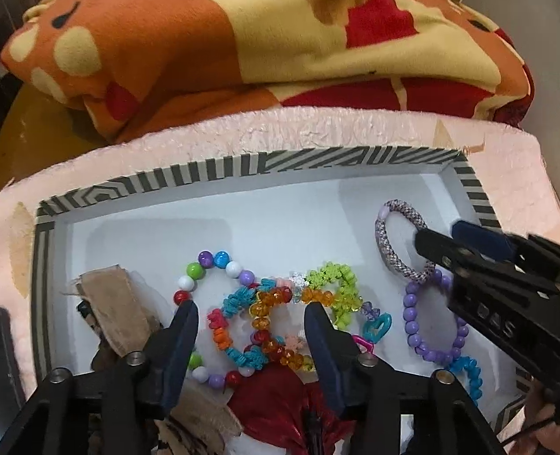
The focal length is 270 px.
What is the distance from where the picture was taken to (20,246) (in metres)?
0.128

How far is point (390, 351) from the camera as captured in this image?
0.151 metres

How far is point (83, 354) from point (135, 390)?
0.336 feet

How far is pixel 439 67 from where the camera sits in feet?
0.617

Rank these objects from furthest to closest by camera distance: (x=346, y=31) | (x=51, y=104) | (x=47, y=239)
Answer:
(x=51, y=104)
(x=346, y=31)
(x=47, y=239)

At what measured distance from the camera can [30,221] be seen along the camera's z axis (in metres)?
0.133

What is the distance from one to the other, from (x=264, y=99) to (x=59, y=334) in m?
0.209

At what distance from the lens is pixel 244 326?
0.472 feet

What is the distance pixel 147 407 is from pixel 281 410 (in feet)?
0.277

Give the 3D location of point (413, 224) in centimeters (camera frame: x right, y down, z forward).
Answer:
(10.4, -0.3, 19.2)

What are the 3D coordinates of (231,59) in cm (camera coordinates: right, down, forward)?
(-2.8, -11.0, 15.0)

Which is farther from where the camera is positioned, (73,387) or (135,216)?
(135,216)

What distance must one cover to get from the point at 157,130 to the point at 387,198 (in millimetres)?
180

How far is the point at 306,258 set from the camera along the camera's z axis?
16.7cm

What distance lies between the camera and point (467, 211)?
19.8cm

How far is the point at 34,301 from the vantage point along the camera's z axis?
98 millimetres
